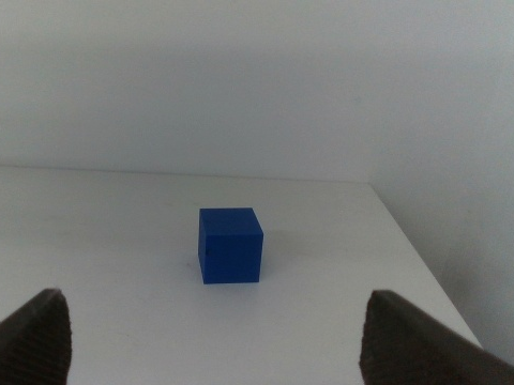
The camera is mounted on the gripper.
How far are the tips of the gripper jaws from the blue cube (meters)? Answer in a sentence.
Answer:
I estimate 0.296 metres.
